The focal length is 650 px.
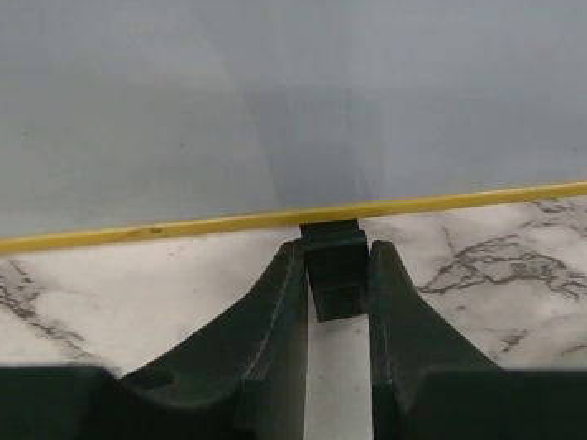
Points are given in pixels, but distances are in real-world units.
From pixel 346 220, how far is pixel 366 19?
51mm

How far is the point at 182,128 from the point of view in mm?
162

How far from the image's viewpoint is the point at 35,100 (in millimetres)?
163

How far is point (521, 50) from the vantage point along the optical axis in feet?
0.516

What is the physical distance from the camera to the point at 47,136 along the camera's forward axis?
164 mm

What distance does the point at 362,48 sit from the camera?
0.159 m

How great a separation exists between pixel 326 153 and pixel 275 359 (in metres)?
0.085

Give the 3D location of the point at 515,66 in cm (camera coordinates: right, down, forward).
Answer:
(5.6, -3.9, 15.8)

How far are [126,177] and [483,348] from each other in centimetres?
9.9

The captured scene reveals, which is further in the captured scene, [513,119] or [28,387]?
[513,119]

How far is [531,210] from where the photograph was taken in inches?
6.37

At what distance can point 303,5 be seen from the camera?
0.159 meters

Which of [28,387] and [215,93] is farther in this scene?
[215,93]

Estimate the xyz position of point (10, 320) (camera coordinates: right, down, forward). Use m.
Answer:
(-0.068, 0.024, 0.167)

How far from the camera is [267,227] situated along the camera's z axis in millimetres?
164

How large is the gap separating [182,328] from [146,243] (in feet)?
0.074

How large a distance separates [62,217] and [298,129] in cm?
6.1

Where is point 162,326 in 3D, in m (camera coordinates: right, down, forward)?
(-0.032, 0.026, 0.166)

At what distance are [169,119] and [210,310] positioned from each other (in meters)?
0.048

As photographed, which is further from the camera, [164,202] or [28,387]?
[164,202]

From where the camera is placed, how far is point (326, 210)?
0.161 m
